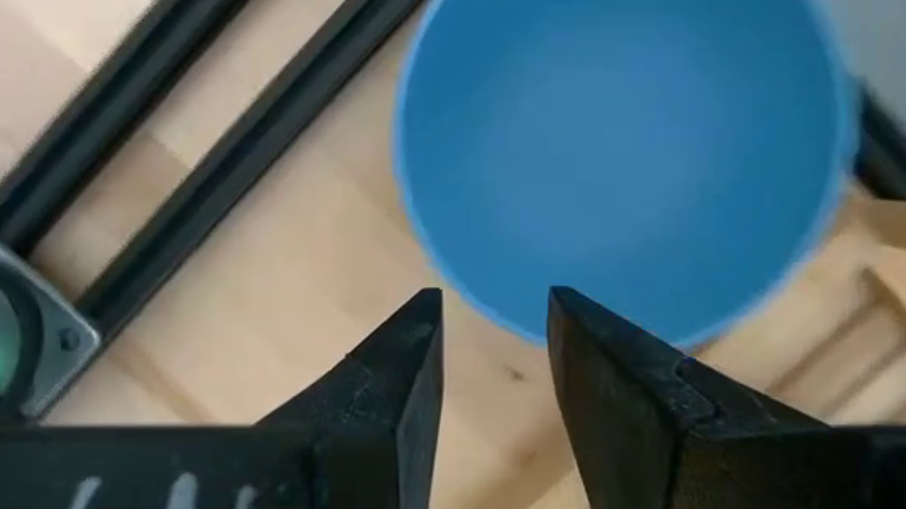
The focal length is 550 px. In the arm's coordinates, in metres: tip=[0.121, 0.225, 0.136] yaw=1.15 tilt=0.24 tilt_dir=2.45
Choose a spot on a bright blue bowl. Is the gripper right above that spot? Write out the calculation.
Bright blue bowl: at (626, 112)
Where the gripper would land: (455, 241)
Error right in the image ≈ 0.072 m
Error up in the image ≈ 0.050 m
Image right, in the arm's axes = (cos(yaw), sin(yaw)) = (cos(1.15), sin(1.15)) = (0.408, 0.913)
Image up, in the arm's axes = (-sin(yaw), cos(yaw)) = (-0.913, 0.408)
Move = error right × image right + error up × image up = 0.072 × (0.408, 0.913) + 0.050 × (-0.913, 0.408) = (-0.016, 0.086) m
Target = tip + move = (0.121, 0.225) + (-0.016, 0.086) = (0.105, 0.311) m
Distance to move = √((-0.016)² + 0.086²) = 0.087 m
Lined up (within 0.02 m)? 0.087 ≥ 0.02, so no
